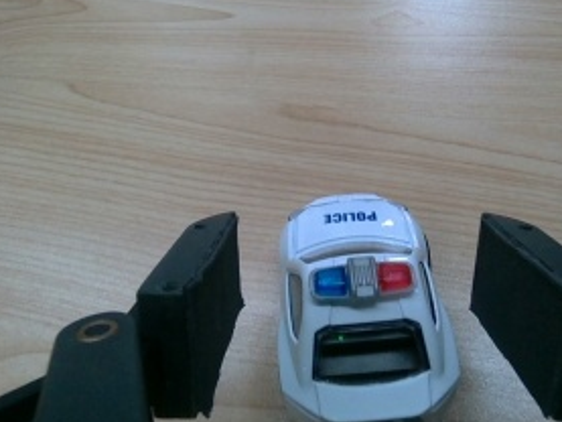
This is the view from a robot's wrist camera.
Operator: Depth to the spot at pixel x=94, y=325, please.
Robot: 7.0 centimetres
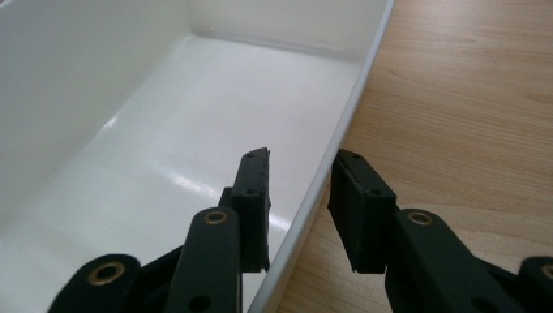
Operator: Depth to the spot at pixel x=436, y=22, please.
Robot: 24.4 centimetres
